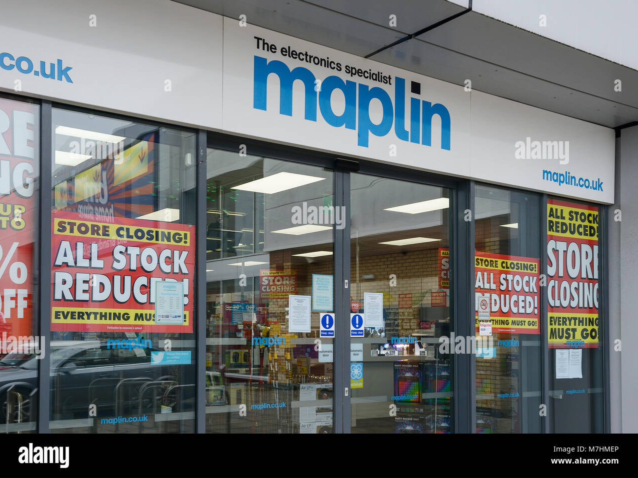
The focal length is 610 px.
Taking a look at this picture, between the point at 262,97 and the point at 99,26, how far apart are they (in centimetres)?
127

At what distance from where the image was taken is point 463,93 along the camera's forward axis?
6.04m

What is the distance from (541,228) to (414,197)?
5.87 ft

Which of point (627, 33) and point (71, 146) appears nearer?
point (71, 146)

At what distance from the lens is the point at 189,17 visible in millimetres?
4433

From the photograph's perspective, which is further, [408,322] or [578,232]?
[578,232]

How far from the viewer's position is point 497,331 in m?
6.30

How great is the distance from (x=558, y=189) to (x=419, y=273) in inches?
84.4

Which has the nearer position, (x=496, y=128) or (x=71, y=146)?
(x=71, y=146)

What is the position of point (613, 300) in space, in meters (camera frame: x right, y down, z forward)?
(3.48, 0.73, 7.23)

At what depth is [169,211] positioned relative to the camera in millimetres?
4409

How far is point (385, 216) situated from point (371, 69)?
52.3 inches

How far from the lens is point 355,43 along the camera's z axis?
511 cm

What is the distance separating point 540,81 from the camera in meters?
5.97

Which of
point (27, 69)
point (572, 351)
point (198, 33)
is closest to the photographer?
point (27, 69)

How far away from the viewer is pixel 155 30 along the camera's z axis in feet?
14.0

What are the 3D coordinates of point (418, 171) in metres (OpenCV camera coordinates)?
(0.94, -0.64, 5.81)

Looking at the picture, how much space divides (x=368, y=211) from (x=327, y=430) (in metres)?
1.94

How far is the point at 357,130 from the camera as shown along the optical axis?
5.27 meters

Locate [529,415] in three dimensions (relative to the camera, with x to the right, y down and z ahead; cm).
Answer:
(223, 188, 649)

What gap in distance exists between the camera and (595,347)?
23.5 ft

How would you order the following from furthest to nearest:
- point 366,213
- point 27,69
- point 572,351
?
point 572,351
point 366,213
point 27,69

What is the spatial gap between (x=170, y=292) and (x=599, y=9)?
4.45m
